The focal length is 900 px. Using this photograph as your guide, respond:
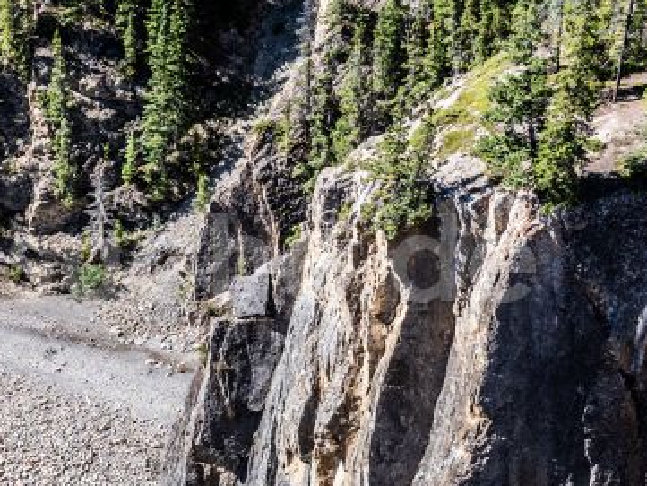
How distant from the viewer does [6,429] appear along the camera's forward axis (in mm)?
51297

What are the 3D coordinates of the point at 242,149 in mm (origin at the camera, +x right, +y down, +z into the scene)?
(-6740, -7530, 73420)

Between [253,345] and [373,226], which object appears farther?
[253,345]

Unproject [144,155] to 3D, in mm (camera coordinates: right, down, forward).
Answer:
(-14628, -7186, 72098)

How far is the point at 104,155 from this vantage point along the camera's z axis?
71.6m

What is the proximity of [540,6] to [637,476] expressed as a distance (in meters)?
33.8

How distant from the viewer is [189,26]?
254 ft

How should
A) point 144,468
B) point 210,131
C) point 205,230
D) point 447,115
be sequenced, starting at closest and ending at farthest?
point 447,115 < point 144,468 < point 205,230 < point 210,131

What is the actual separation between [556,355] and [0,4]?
6092 cm

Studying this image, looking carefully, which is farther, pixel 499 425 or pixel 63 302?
pixel 63 302

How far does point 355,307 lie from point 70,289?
120 feet

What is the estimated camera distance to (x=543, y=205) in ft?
101

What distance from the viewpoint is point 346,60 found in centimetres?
7180

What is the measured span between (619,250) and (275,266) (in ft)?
56.8

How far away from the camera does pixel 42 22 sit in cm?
7752

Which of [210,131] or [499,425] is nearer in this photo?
[499,425]

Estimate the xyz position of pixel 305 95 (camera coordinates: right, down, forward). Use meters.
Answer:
(-1.66, -10.98, 69.29)

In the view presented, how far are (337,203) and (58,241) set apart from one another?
36840mm

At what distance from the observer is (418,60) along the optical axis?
64.9m

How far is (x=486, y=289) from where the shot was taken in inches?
1217

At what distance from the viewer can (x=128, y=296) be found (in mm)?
65408

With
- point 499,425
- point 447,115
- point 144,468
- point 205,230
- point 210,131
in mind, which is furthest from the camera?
point 210,131

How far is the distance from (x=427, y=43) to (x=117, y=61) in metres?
27.0
